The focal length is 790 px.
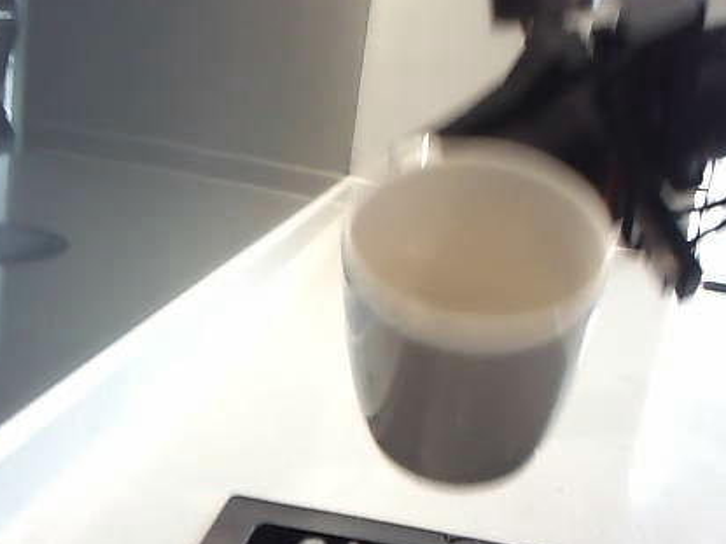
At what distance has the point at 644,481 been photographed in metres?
0.602

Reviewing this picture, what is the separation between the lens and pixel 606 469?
0.614 m

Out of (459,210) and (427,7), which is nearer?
(459,210)

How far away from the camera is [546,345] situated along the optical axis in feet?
0.788

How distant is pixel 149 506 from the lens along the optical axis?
504mm

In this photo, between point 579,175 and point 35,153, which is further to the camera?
point 35,153

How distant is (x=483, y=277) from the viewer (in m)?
0.277

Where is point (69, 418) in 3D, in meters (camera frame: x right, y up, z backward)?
(-0.184, -0.092, -0.515)

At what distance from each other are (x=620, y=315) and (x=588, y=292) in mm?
835

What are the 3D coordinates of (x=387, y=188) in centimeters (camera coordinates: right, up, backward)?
(0.9, 3.0, -28.5)

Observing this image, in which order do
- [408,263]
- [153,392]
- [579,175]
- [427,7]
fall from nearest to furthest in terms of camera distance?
1. [408,263]
2. [579,175]
3. [153,392]
4. [427,7]

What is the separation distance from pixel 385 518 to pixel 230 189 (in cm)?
40.8

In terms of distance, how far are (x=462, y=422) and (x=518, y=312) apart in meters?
0.042

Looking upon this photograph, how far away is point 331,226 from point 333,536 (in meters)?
0.834

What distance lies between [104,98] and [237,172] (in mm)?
290

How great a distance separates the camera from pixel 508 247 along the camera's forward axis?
0.278m

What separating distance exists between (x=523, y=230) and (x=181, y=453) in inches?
14.68

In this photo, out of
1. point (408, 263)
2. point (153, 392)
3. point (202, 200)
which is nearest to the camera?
point (408, 263)

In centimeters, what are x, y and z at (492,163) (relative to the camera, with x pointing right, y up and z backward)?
(4.7, 3.9, -28.5)

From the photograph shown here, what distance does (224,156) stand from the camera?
78.1 cm

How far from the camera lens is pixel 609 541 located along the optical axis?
52.0 cm

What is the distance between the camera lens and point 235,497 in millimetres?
513

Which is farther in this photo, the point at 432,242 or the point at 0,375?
the point at 0,375
